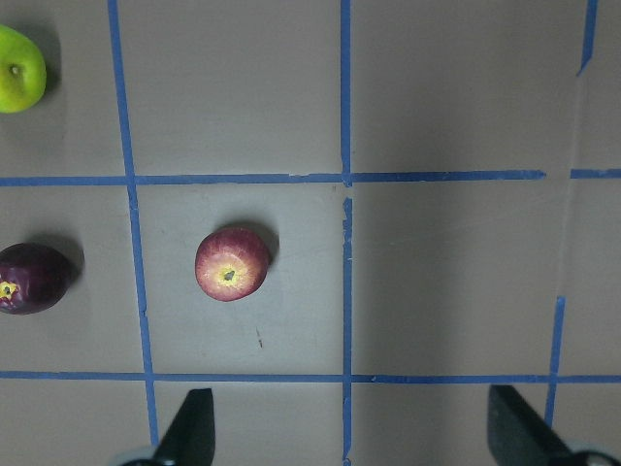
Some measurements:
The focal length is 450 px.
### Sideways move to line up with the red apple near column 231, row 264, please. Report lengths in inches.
3.8 in left, roughly.

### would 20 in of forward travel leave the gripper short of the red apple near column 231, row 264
No.

